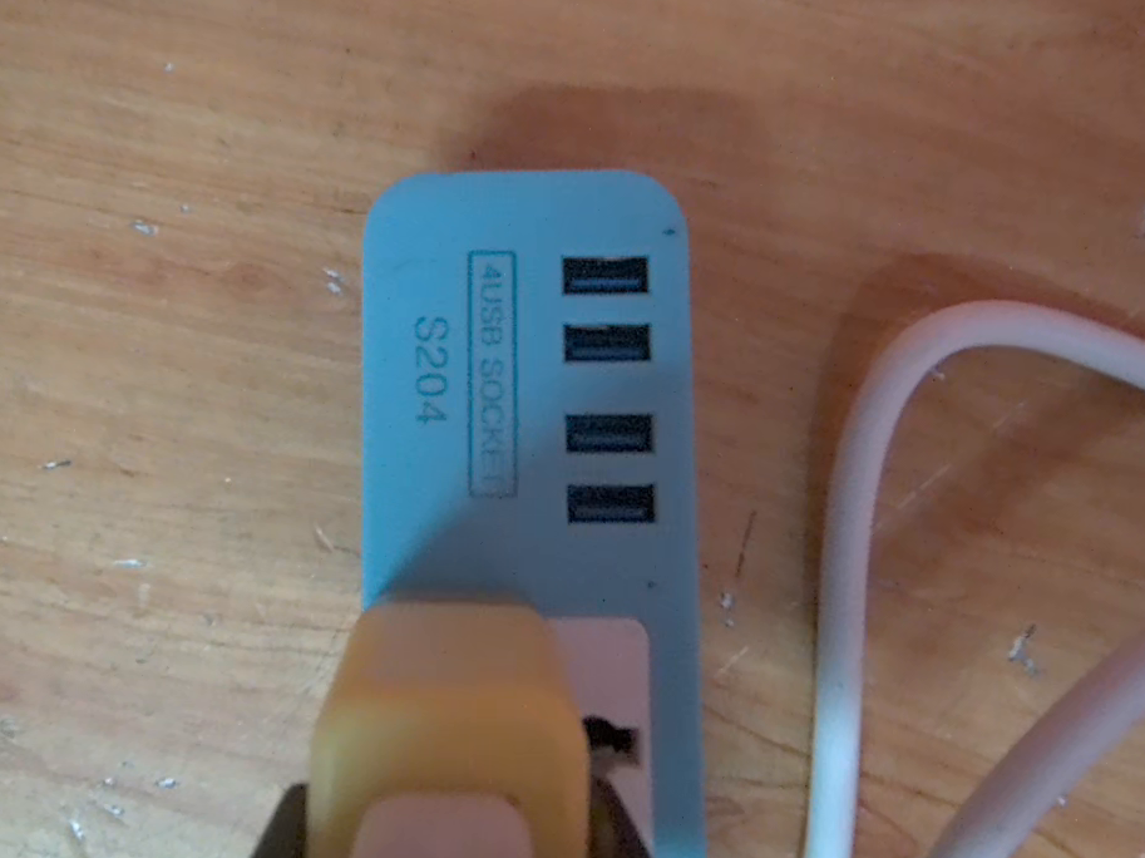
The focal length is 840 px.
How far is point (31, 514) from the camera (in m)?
0.153
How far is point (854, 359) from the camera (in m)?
0.150
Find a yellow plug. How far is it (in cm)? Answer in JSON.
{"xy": [447, 715], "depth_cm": 7.7}
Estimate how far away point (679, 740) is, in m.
0.119
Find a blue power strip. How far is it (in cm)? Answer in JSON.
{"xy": [531, 323], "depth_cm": 12.2}
